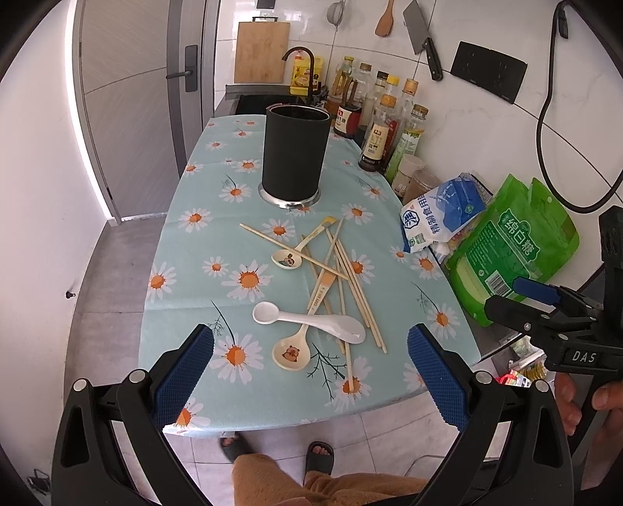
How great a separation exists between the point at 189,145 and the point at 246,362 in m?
1.403

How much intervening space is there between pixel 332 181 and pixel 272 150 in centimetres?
18.2

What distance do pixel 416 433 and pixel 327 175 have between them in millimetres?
1233

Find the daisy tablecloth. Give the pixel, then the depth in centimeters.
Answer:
(203, 253), 32.8 centimeters

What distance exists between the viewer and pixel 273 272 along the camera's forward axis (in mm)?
328

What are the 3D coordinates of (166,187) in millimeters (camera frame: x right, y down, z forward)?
(-998, -493, 1356)

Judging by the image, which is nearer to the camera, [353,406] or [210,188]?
[353,406]

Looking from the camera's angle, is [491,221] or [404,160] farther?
[404,160]

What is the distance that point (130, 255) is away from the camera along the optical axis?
4.254 feet

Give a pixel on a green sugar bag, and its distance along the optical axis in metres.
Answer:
(514, 249), 0.257 metres

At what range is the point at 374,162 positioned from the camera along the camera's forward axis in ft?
1.772

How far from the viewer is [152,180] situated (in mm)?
1280

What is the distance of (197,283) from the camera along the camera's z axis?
29.5cm

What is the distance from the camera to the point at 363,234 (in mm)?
407

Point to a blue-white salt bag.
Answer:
[440, 218]

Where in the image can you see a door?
[132, 97]

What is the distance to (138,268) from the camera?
125.0 centimetres

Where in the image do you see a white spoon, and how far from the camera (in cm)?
[312, 321], 27.1 cm

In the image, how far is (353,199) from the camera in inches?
18.42

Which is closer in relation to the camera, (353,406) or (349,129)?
(353,406)

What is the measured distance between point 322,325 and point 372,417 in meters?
1.007

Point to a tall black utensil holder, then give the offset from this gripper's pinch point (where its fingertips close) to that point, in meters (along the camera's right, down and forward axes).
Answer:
(294,156), offset (-0.029, -0.197, 0.220)

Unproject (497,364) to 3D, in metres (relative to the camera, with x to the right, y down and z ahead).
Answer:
(1.200, 0.678, 1.117)
